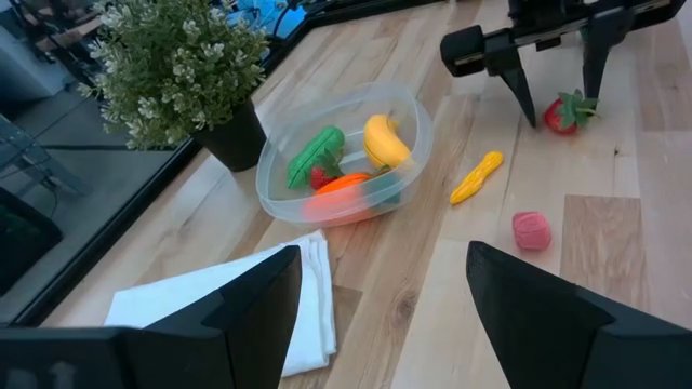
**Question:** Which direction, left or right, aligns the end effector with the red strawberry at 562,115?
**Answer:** From the hand's current position, the red strawberry at 562,115 is to the right.

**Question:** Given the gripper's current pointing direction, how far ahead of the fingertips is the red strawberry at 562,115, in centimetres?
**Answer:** The forward offset of the red strawberry at 562,115 from the gripper's fingertips along the approach axis is 22.3 centimetres.

